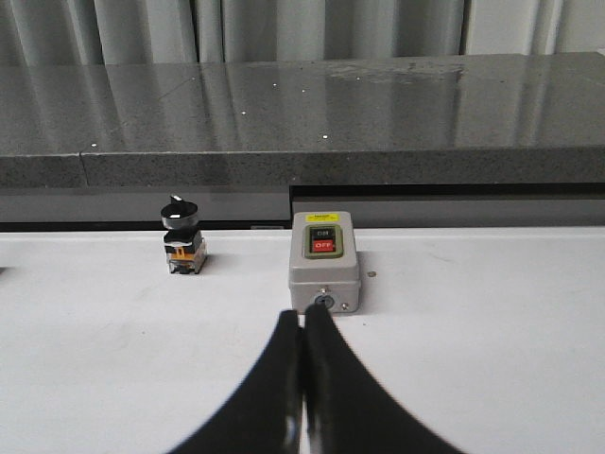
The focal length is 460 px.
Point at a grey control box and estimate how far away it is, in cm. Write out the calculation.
Pixel: (324, 265)
Opposite edges: (289, 262), (357, 262)
Span in pixels = 357 - 289 = 68 px
Real span ~ 5.6 cm
Distance = focal length * real span / span in pixels = 460 * 5.6 / 68 = 37.9 cm
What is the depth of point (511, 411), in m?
0.305
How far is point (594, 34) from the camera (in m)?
0.991
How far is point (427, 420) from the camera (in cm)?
30.1
